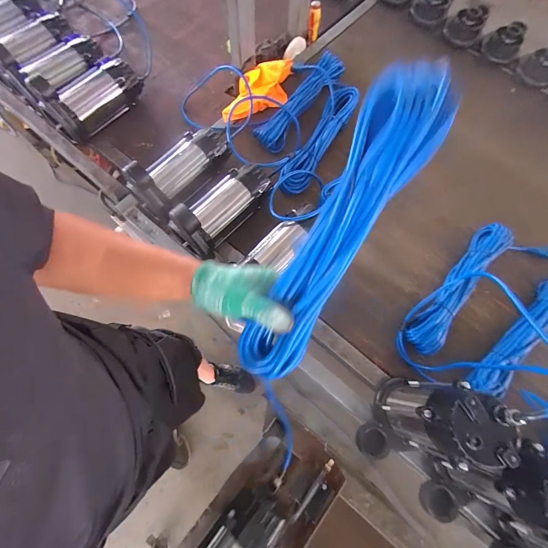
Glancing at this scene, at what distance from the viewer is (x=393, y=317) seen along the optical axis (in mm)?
655

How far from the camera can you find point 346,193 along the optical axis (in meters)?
0.305

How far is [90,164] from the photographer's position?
734 millimetres

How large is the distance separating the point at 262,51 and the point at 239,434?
1.396 meters

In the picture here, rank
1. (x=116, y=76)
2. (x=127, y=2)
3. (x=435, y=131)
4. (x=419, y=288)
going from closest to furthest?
(x=435, y=131) → (x=419, y=288) → (x=116, y=76) → (x=127, y=2)

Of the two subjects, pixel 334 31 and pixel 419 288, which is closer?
pixel 419 288

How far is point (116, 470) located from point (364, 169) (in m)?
0.422

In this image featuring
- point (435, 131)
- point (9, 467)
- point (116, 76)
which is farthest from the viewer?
point (116, 76)

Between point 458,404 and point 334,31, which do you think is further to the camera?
point 334,31

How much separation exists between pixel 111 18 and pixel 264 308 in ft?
3.760

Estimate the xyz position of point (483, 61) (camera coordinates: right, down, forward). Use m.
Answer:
(0.653, -0.663, 0.895)

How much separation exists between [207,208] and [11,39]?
106.7 cm

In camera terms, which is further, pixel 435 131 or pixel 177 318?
pixel 177 318

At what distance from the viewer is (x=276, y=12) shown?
0.989 meters

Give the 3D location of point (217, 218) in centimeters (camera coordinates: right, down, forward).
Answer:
(-12.1, -11.9, 62.0)

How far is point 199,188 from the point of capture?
0.684 metres

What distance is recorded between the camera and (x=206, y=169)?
67.1 centimetres

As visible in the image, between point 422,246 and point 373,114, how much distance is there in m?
0.479

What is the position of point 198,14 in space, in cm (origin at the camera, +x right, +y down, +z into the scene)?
(-24.2, -83.6, 92.5)

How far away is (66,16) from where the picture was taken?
36.57 inches

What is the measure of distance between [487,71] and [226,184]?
0.935 meters

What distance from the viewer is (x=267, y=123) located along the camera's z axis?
2.427 ft

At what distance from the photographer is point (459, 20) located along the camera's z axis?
853mm
